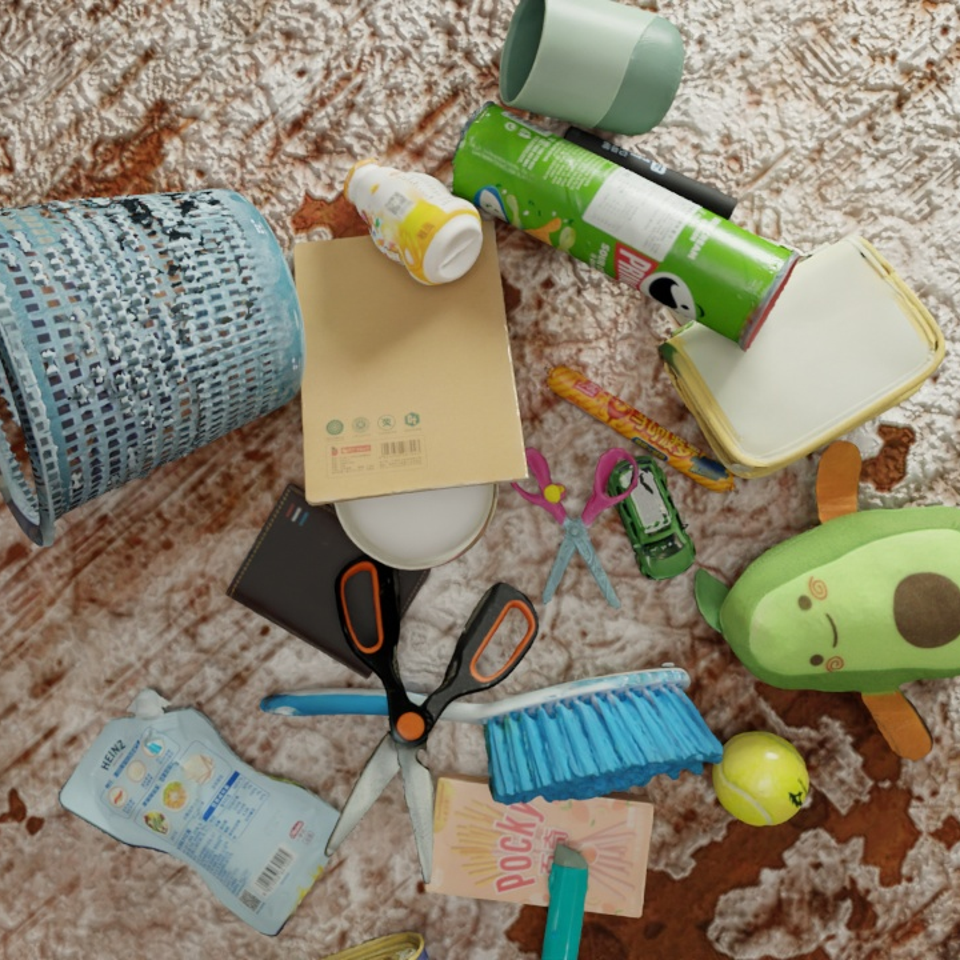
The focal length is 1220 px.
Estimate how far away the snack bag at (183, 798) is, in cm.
88.6
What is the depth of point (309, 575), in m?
0.878
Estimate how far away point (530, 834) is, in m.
0.870
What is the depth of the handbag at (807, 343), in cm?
86.0
